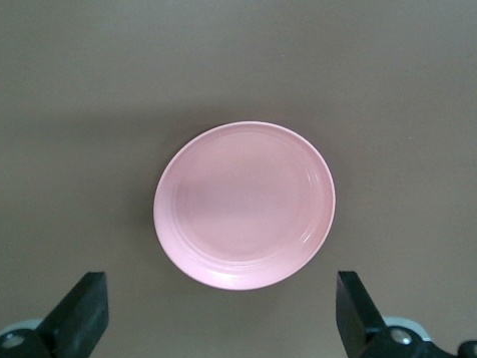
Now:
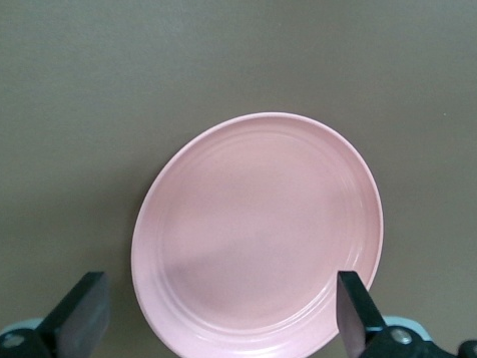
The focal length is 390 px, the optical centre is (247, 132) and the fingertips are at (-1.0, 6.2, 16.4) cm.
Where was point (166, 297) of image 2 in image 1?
[174, 227]
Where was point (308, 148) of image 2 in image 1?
[289, 150]
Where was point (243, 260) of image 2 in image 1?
[230, 215]
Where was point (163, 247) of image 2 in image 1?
[177, 196]
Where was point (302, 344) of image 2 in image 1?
[259, 278]
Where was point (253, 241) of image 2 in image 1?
[239, 203]
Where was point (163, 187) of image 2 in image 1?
[184, 156]
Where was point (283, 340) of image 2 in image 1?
[247, 273]
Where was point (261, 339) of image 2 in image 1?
[233, 269]
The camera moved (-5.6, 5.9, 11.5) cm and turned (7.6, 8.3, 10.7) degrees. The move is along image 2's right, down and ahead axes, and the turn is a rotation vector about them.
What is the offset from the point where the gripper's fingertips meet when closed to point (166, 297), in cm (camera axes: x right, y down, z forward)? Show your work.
Match in image 1: (174, 227)
Lens distortion: small
Corrected for the turn = (174, 227) rotated by (-7.6, -8.3, -10.7) degrees = (135, 307)
Shift in x = 135 - 166 = -31 px
Pixels from centre = 135 - 247 = -112 px
Depth = (focal length · move right - pixels from centre · move ahead) / shift = (390 · (-5.6) - (-112) · 11.5) / (-31) = (-2184 - (-1288)) / (-31) = -896 / (-31) = 28.9 cm
Right of the camera = (x - centre x) · depth / focal length = (166 - 247) · 28.9 / 390 = -6.0 cm
Down from the camera = (y - centre y) · depth / focal length = (297 - 132) · 28.9 / 390 = 12.2 cm
From the fingertips = (right, down, depth) - fingertips = (-6.0, 12.2, 28.9) - (-1.0, 6.2, 16.4) = (-5.0, 6.0, 12.5) cm
Between the fingers? no
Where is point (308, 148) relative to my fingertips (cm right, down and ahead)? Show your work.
Match in image 1: (289, 150)
Lens distortion: small
Corrected for the turn = (289, 150) rotated by (-7.6, -8.3, -10.7) degrees = (240, 199)
Shift in x = 240 - 308 = -68 px
Pixels from centre = 240 - 247 = -7 px
Depth = (focal length · move right - pixels from centre · move ahead) / shift = (390 · (-5.6) - (-7) · 11.5) / (-68) = (-2184 - (-80.5)) / (-68) = -2103.5 / (-68) = 30.9 cm
Right of the camera = (x - centre x) · depth / focal length = (308 - 247) · 30.9 / 390 = 4.8 cm
Down from the camera = (y - centre y) · depth / focal length = (148 - 132) · 30.9 / 390 = 1.3 cm
From the fingertips = (right, down, depth) - fingertips = (4.8, 1.3, 30.9) - (-1.0, 6.2, 16.4) = (5.8, -4.9, 14.5) cm
Between the fingers? no
